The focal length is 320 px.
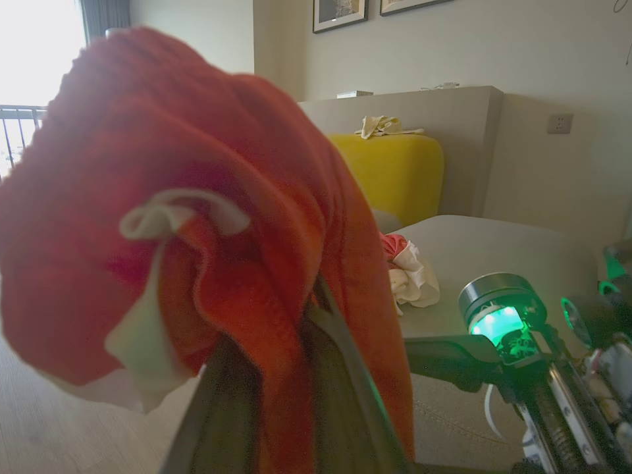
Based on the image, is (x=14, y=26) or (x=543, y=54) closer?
(x=543, y=54)

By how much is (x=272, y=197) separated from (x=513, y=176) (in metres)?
1.846

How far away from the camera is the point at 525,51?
1.485 meters

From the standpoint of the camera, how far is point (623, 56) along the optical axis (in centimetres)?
127.8

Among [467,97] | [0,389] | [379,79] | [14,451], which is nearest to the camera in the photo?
[14,451]

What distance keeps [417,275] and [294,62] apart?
89.31 inches

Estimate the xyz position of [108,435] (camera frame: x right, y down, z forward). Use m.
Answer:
(-0.468, 0.452, 0.698)

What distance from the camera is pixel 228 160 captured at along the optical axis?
0.065 m

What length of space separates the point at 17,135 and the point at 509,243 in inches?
149.82

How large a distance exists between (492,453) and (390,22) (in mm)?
2113

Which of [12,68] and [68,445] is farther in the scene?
[12,68]

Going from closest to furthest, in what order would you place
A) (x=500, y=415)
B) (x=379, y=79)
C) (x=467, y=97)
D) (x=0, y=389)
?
(x=500, y=415) < (x=0, y=389) < (x=467, y=97) < (x=379, y=79)

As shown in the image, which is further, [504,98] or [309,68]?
[309,68]

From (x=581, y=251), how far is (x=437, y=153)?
27.30 inches

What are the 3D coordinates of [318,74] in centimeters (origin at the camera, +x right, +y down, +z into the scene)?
(1.3, -113.9, 223.9)

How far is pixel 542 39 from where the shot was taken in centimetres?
143.5

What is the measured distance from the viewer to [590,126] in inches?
54.95

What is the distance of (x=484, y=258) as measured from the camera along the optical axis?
2.627 ft

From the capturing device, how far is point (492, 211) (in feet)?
5.584

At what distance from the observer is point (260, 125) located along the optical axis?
2.79 inches

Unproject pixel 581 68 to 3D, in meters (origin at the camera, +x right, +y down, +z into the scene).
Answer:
(1.125, -0.713, 1.370)

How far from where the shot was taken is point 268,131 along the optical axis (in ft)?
0.234

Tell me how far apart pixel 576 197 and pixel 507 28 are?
2.772 ft
